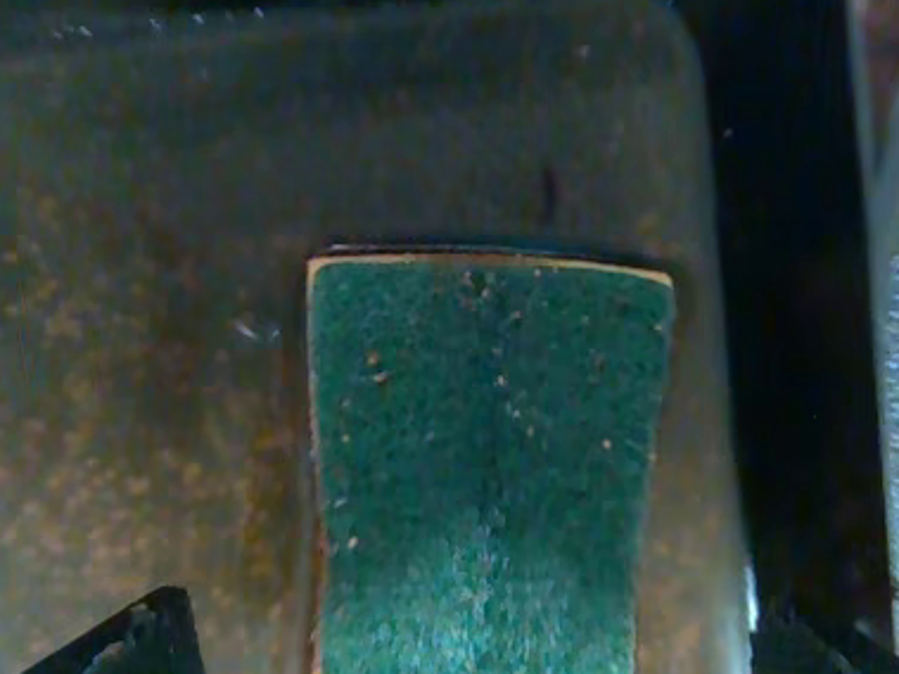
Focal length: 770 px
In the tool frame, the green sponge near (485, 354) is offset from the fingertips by 2 mm to the right, 25 mm up and 28 mm forward.
